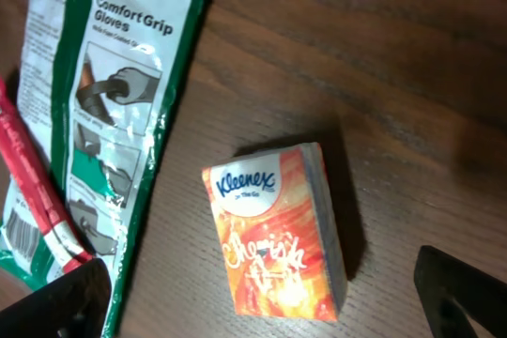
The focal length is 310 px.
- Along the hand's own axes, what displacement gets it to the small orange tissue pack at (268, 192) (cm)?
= right: 0.6; up: 1.0; forward: 3.8
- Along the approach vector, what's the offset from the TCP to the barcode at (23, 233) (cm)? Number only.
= 11.8
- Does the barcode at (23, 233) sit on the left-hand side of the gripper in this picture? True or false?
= true
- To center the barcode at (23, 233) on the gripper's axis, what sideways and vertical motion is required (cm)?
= left: 18.0; down: 7.2
